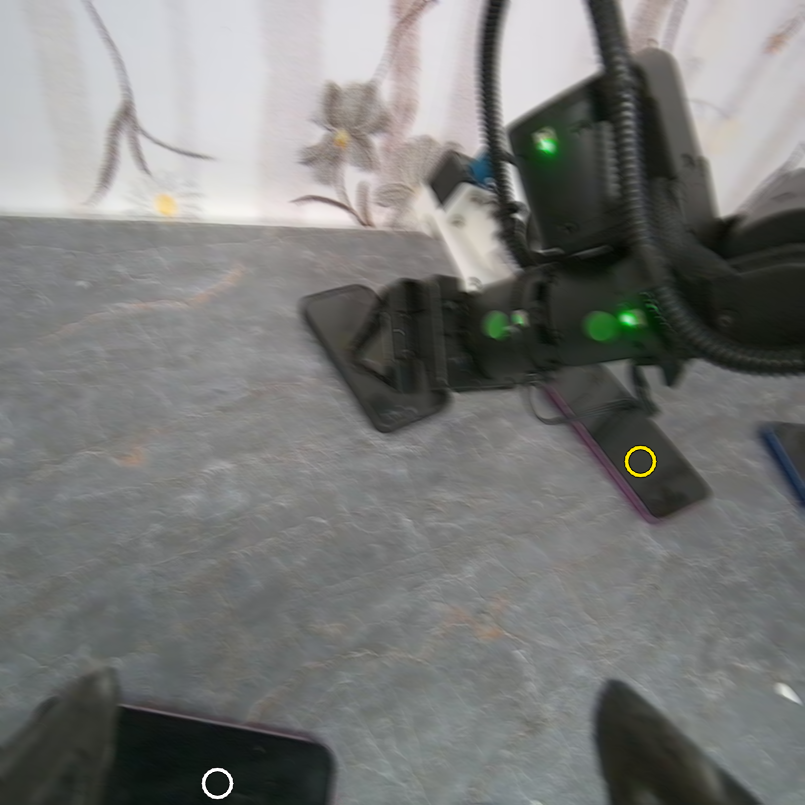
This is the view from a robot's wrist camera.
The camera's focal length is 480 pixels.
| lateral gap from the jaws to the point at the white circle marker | 6.3 centimeters to the left. |
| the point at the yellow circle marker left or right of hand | Right. |
